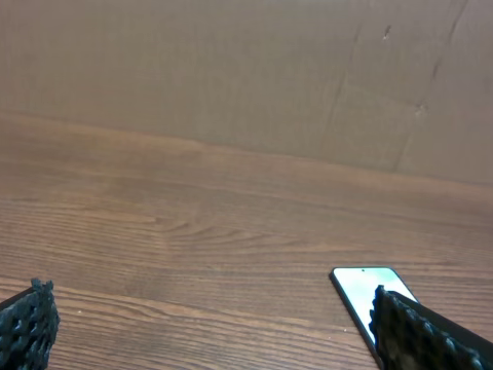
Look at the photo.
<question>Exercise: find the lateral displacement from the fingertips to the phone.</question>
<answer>144 mm right.</answer>
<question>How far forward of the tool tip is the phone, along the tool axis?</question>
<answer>194 mm.</answer>
